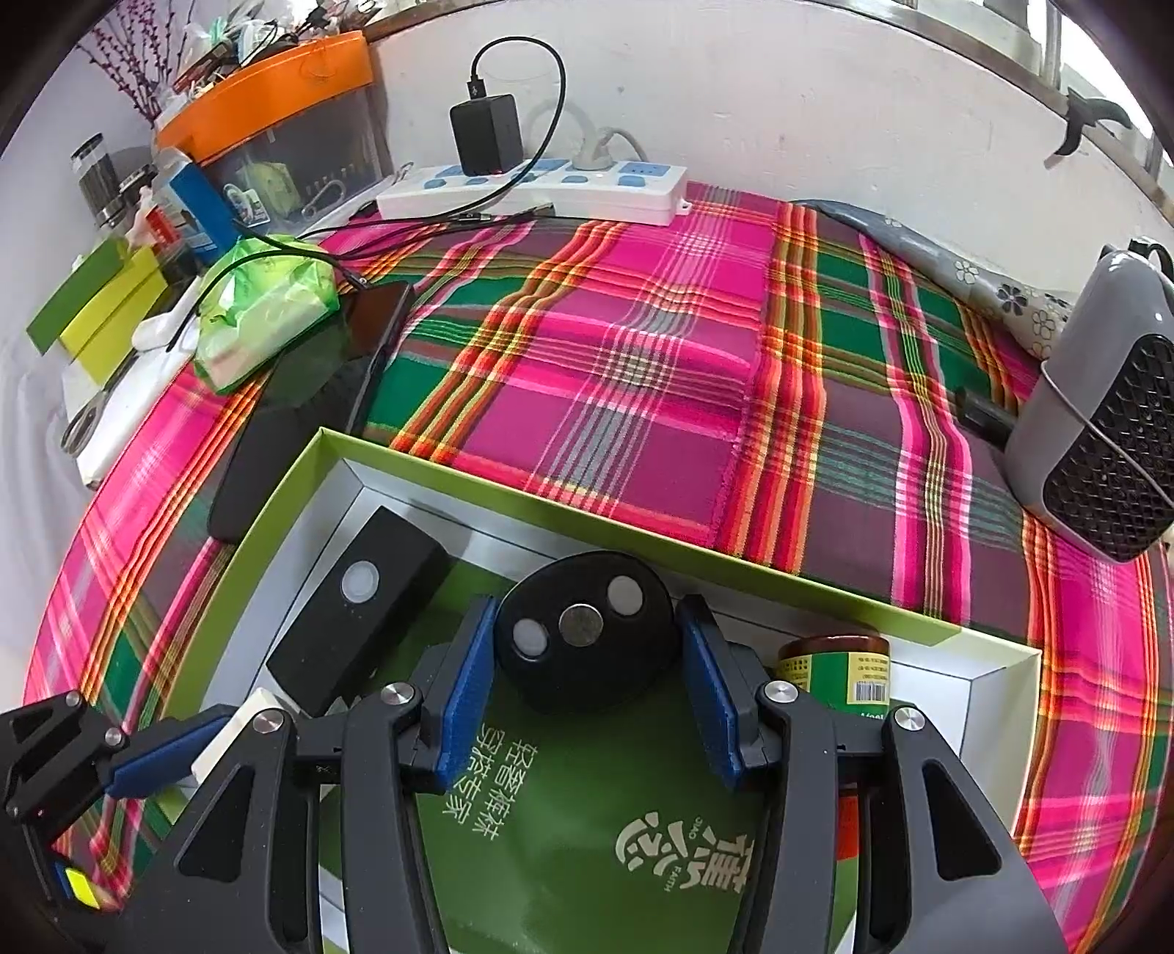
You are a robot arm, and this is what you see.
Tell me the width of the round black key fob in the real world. ~4.6 centimetres.
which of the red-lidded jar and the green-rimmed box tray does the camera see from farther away The green-rimmed box tray.
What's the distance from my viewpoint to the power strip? ~26.4 centimetres.
